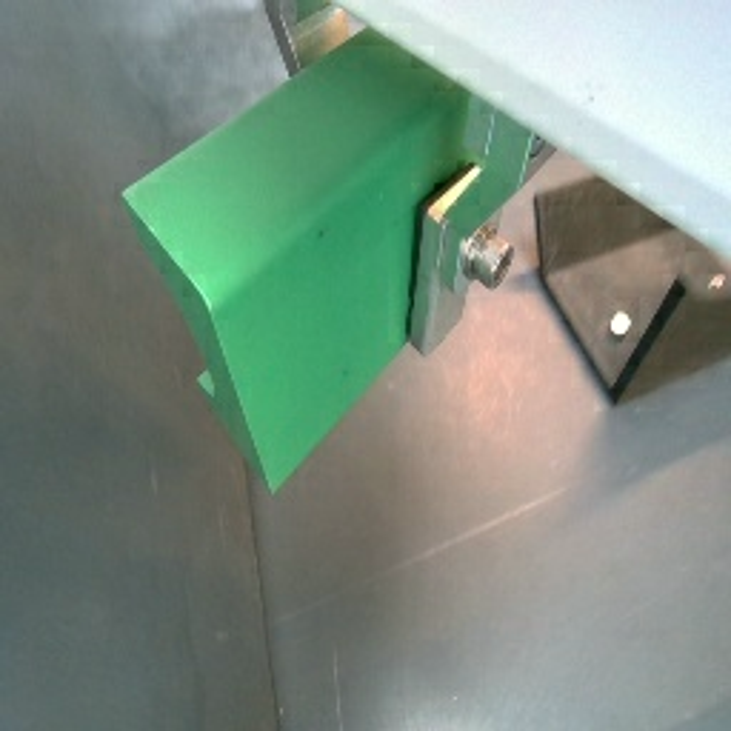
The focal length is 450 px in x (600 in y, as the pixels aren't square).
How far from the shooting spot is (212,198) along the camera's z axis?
0.319 feet

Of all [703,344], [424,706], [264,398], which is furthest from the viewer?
[703,344]

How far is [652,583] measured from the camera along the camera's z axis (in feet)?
0.695

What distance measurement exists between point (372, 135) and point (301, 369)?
0.047 m

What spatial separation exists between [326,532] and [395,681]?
2.37 inches

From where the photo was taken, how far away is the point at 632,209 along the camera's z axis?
301mm

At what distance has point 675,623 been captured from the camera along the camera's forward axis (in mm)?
204

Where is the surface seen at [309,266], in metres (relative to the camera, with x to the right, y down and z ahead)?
(-0.011, -0.017, 0.102)

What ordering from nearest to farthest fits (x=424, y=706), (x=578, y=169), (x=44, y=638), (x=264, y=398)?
(x=264, y=398)
(x=44, y=638)
(x=424, y=706)
(x=578, y=169)

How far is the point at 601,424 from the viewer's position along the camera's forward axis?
25.1cm

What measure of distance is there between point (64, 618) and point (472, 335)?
0.230 meters

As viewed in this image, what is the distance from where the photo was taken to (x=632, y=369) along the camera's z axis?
23.7cm

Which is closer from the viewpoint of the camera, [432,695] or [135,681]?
[135,681]

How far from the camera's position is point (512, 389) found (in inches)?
10.34

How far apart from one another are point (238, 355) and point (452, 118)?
72 millimetres

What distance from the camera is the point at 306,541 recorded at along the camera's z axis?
0.734 feet

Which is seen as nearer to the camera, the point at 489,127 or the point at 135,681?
the point at 489,127

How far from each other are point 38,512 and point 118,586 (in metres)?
0.033

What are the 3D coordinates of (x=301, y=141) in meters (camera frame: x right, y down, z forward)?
(-0.013, -0.040, 0.105)

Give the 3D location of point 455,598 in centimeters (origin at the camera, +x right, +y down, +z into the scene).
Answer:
(4.7, 8.2, 21.1)

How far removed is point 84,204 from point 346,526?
18.4 cm

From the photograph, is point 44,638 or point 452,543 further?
point 452,543

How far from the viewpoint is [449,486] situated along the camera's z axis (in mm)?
236
